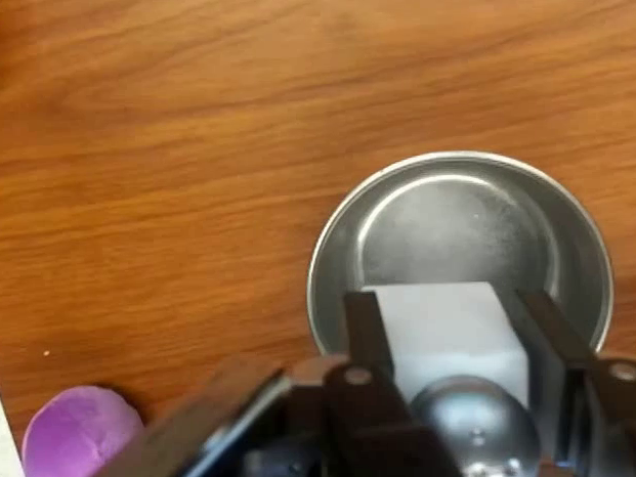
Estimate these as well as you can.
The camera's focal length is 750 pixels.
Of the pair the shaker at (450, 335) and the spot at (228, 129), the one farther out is the spot at (228, 129).
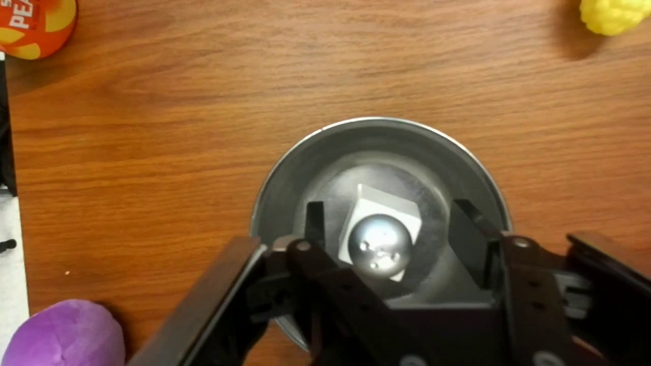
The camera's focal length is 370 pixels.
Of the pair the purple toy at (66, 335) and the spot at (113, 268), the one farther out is the spot at (113, 268).
